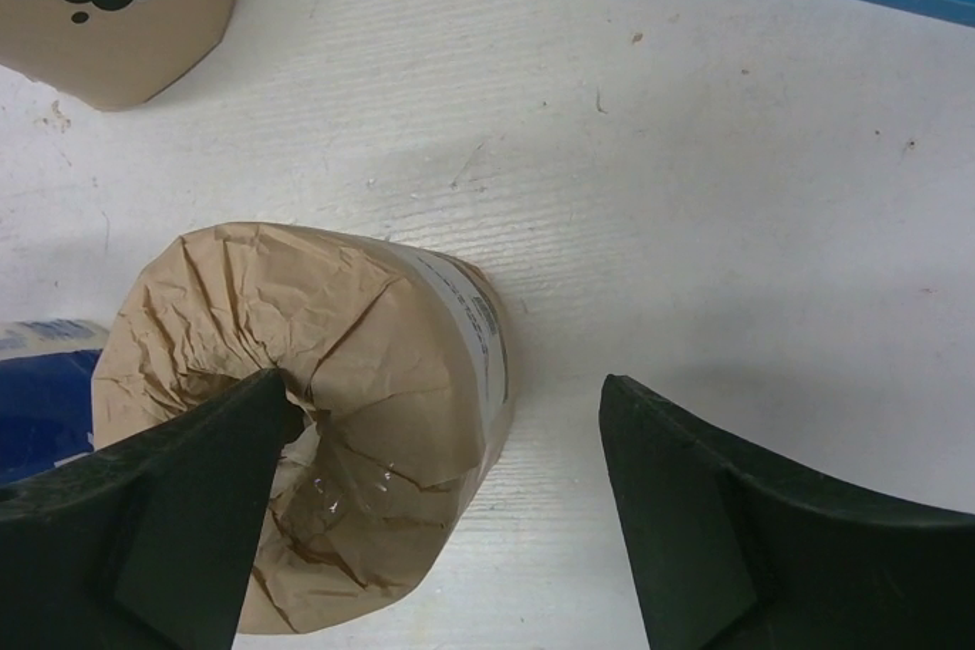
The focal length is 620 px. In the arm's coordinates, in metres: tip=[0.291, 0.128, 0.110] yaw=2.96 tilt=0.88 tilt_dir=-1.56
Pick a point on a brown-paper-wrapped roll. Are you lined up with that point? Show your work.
Brown-paper-wrapped roll: pixel (367, 315)
Spot straight below the gripper: (440, 383)
Offset right in the picture ≈ -0.015 m
Offset up in the picture ≈ 0.017 m
Picture right, in the arm's axes = (cos(yaw), sin(yaw)) = (cos(2.96), sin(2.96)) = (-0.984, 0.181)
Picture up, in the arm's axes = (-sin(yaw), cos(yaw)) = (-0.181, -0.984)
Move = offset right · picture right + offset up · picture up = -0.015 · (-0.984, 0.181) + 0.017 · (-0.181, -0.984) = (0.012, -0.019) m
Goal = tip + move = (0.291, 0.128) + (0.012, -0.019) = (0.303, 0.109) m
Distance to move = √(0.012² + (-0.019)²) = 0.022 m
Lined up (within 0.02 m)? 0.022 ≥ 0.02, so no
